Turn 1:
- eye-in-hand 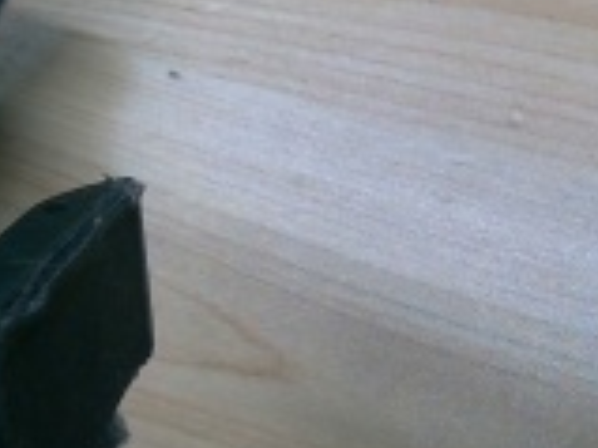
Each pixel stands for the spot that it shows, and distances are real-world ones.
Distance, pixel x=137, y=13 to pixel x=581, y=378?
about 11.1 centimetres
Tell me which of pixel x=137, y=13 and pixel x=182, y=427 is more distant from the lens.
pixel x=137, y=13
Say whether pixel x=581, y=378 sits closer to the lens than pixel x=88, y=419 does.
no
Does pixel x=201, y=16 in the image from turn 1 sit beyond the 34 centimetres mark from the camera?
no
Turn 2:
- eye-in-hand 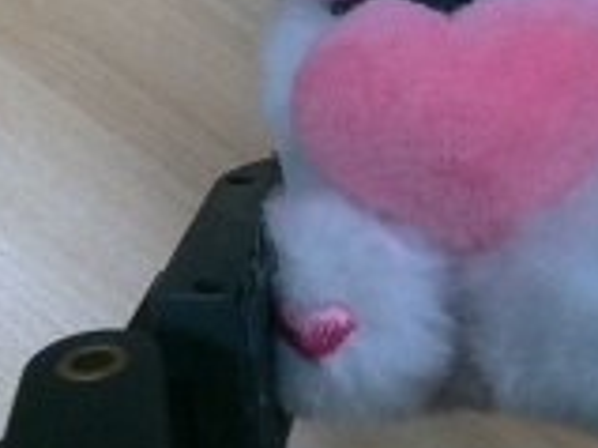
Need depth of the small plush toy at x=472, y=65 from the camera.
about 5.9 centimetres
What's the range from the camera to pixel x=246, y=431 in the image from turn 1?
about 13.2 centimetres
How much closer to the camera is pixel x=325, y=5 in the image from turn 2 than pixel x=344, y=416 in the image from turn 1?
6.1 centimetres
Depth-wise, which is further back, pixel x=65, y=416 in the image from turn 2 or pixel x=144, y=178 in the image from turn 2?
pixel x=144, y=178 in the image from turn 2
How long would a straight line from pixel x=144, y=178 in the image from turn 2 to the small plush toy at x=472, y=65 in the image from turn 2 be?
about 11.4 centimetres
